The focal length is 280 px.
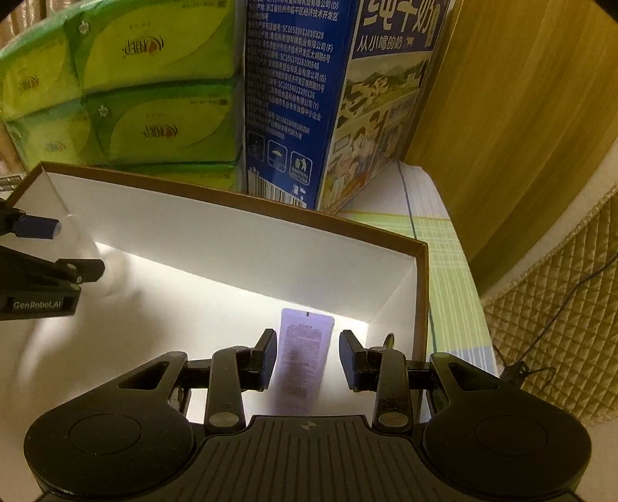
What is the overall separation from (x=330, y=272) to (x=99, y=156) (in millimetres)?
235

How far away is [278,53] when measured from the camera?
0.159m

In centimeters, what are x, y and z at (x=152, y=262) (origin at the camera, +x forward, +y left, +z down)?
(25.3, 14.9, -0.4)

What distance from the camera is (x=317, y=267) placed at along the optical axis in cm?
19.6

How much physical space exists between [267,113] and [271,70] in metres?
0.040

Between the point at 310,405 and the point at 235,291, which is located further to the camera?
the point at 235,291

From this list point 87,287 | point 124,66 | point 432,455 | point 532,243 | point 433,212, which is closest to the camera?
point 432,455

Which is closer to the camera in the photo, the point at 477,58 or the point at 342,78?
the point at 342,78

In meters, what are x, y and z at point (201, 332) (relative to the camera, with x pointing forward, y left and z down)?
(0.225, 0.087, 0.055)

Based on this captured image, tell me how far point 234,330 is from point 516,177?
52.8cm

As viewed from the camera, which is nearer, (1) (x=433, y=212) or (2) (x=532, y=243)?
(1) (x=433, y=212)

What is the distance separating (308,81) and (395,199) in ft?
0.709

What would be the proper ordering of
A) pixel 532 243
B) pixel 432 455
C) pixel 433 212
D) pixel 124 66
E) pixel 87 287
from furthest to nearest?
pixel 532 243
pixel 433 212
pixel 87 287
pixel 124 66
pixel 432 455

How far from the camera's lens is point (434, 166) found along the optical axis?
397mm

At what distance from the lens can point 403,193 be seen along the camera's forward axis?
0.354 m

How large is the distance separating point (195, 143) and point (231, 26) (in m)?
0.102

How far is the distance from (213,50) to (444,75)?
0.938 ft

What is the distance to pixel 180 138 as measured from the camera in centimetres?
20.1

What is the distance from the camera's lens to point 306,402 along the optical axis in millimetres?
189

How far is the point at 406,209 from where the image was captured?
33.8 cm

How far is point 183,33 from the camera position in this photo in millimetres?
126

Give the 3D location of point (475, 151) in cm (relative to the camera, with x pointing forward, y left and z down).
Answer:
(36.8, -26.6, -18.0)

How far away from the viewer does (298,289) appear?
0.226 metres
